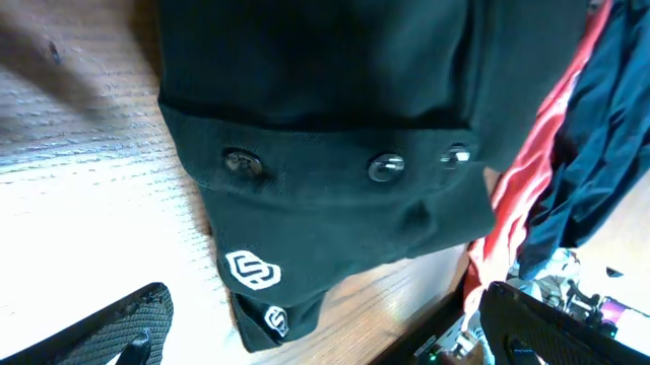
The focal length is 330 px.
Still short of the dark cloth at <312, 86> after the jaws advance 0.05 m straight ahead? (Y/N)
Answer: N
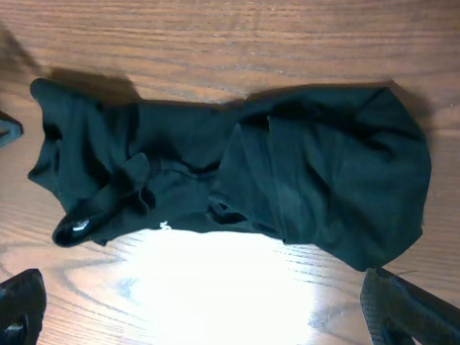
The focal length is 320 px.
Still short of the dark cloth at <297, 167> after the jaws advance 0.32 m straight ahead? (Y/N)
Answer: N
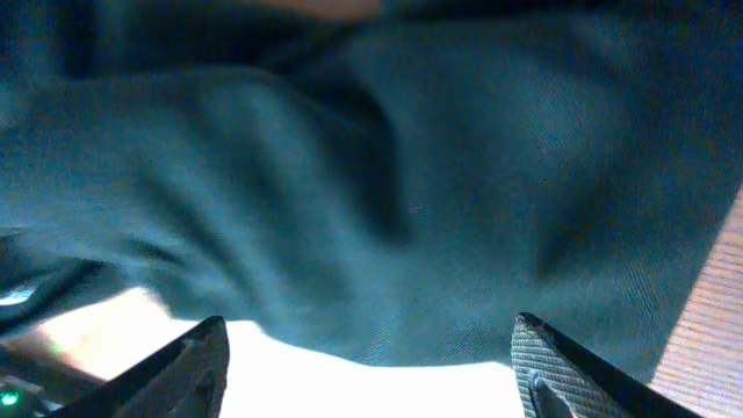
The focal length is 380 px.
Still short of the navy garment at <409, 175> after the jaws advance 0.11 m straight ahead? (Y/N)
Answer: N
